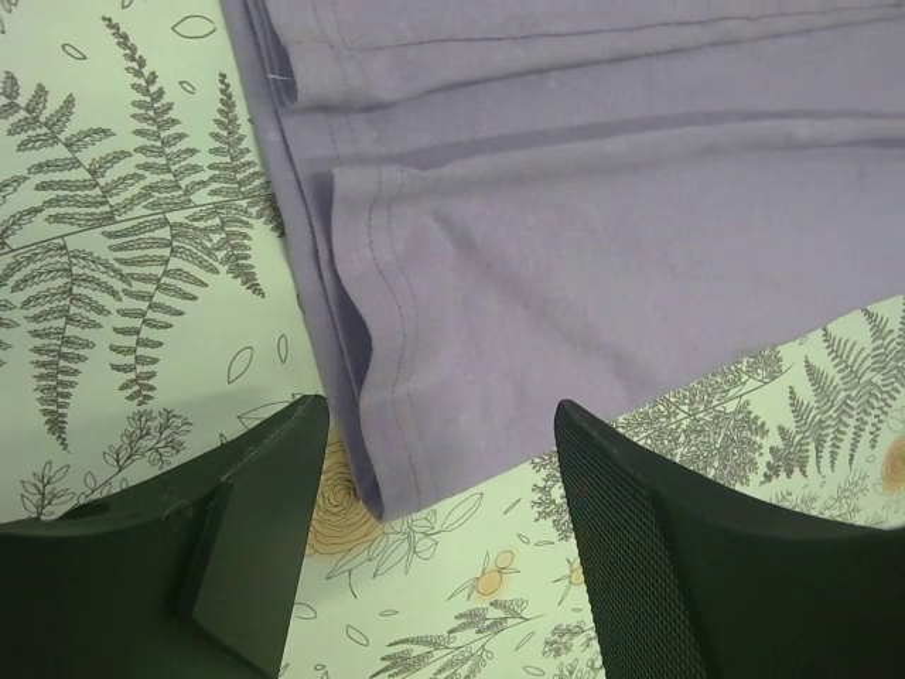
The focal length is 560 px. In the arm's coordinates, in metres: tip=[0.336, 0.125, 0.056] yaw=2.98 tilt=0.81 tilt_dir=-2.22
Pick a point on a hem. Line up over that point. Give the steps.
Hem: at (371, 255)
Going straight down, the gripper lands at: (392, 383)
Gap right in the image ≈ -0.007 m
Gap up in the image ≈ 0.040 m
Image right, in the arm's axes = (cos(yaw), sin(yaw)) = (cos(2.98), sin(2.98)) = (-0.987, 0.161)
Image up, in the arm's axes = (-sin(yaw), cos(yaw)) = (-0.161, -0.987)
Move = gap right × image right + gap up × image up = -0.007 × (-0.987, 0.161) + 0.040 × (-0.161, -0.987) = (0.000, -0.041) m
New position = tip + move = (0.336, 0.125) + (0.000, -0.041) = (0.336, 0.084) m
Distance to move = √(0.000² + (-0.041)²) = 0.041 m
Lined up before the move (within 0.02 m)? 0.041 ≥ 0.02, so no
